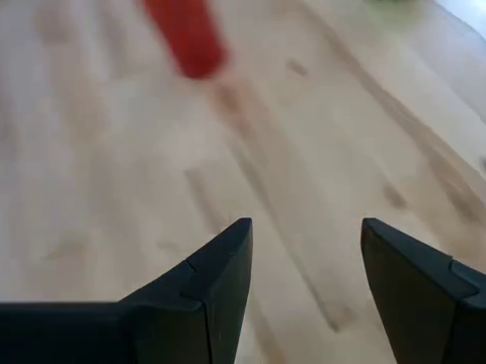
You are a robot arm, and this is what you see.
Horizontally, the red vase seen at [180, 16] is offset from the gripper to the left.
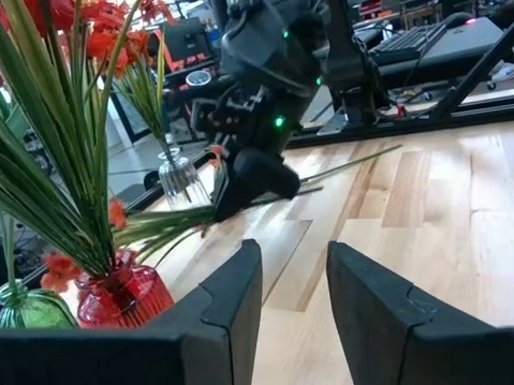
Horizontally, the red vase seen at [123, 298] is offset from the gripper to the left.
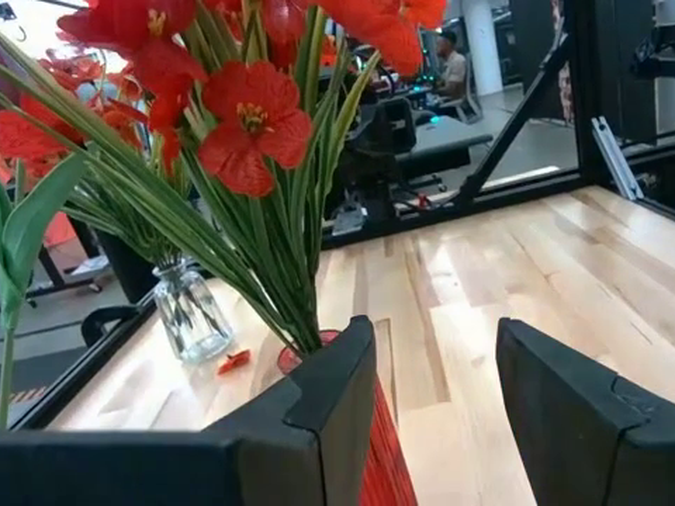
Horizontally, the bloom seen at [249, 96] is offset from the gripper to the left.
